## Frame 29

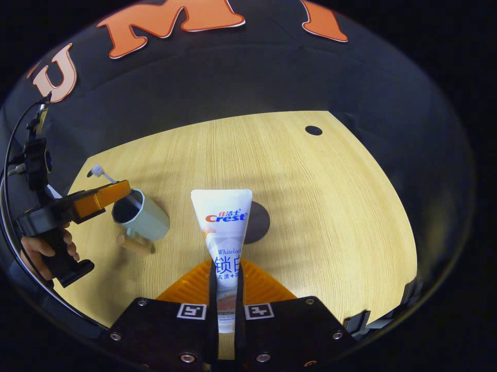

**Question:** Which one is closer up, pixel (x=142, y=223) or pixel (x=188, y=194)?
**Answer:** Pixel (x=142, y=223).

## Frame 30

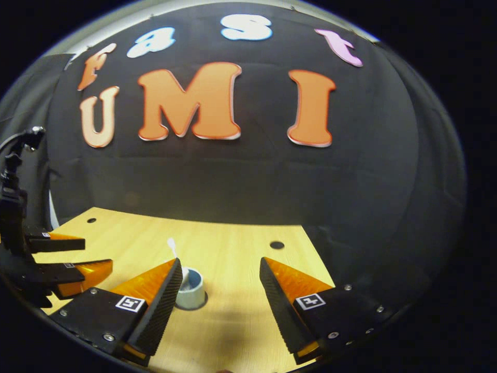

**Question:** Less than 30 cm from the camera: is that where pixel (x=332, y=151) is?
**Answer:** No.

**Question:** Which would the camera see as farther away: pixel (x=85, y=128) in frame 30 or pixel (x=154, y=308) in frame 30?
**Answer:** Pixel (x=85, y=128) in frame 30.

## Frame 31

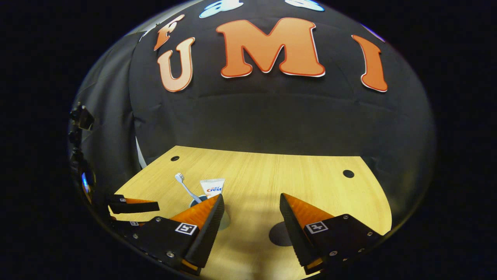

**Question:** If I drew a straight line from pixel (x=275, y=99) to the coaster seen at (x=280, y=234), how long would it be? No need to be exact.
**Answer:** About 48 cm.

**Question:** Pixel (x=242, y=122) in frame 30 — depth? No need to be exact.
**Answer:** About 49 cm.

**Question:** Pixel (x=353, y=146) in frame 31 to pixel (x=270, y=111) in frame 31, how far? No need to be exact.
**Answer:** About 41 cm.

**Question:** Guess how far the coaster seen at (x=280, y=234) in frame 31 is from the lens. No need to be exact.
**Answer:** About 23 cm.

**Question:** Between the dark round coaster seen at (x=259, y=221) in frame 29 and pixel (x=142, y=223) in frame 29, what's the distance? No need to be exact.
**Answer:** About 19 cm.

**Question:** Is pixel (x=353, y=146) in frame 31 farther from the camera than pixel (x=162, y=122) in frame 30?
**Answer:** No.

